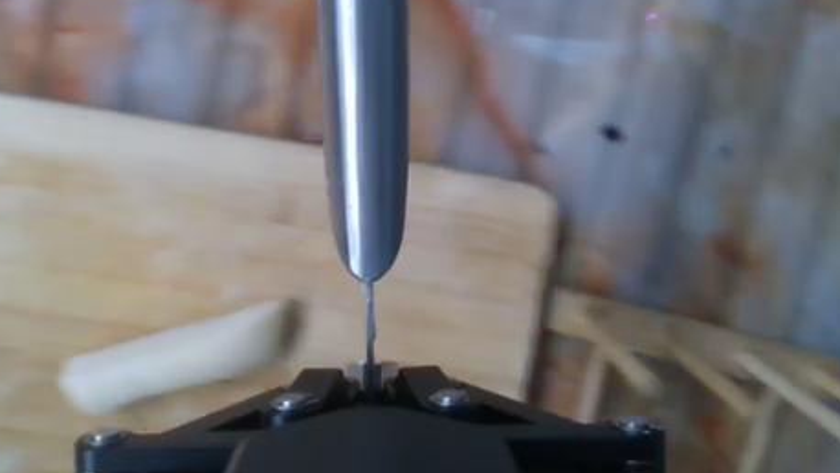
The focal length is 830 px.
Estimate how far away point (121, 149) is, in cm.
38.8
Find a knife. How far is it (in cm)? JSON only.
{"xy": [358, 48], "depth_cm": 14.8}
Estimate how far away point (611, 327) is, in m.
0.416
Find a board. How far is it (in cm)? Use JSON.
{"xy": [13, 233], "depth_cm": 38.8}
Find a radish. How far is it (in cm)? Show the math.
Location: (178, 352)
Edge pixels: (62, 393), (300, 325)
Span in the image = √((300 - 62)² + (393 - 325)²) = 248 px
True span ≈ 11.4 cm
Depth = focal length · true span / span in the image = 830 · 11.4 / 248 = 38.2 cm
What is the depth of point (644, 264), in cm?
43.3
